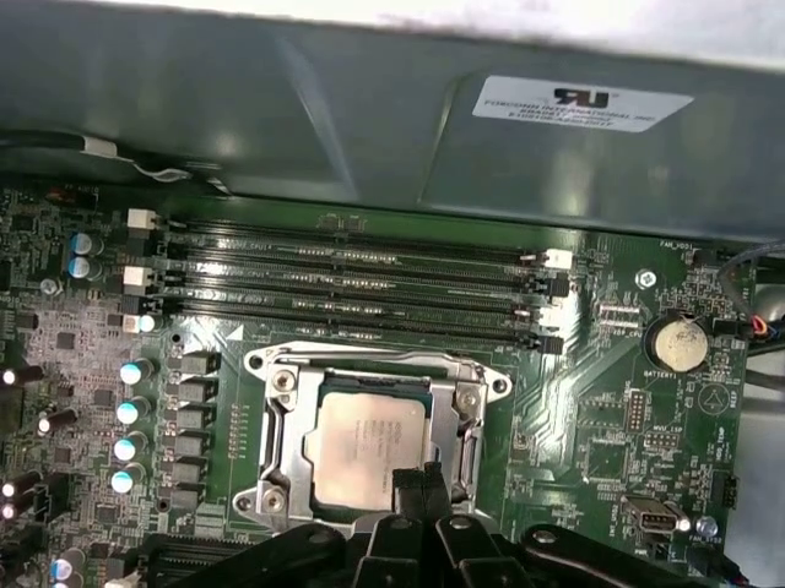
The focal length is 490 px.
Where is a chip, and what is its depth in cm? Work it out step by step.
Location: (369, 435)
Edges: (305, 443), (422, 459)
Size in the image = sqrt((422 - 305)^2 + (459 - 443)^2) = 118 px
Actual size ≈ 4.4 cm
Depth = focal length * actual size / size in the image = 490 * 4.4 / 118 = 18.3 cm
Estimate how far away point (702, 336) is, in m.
0.182
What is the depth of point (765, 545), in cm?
20.6
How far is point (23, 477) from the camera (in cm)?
18.2
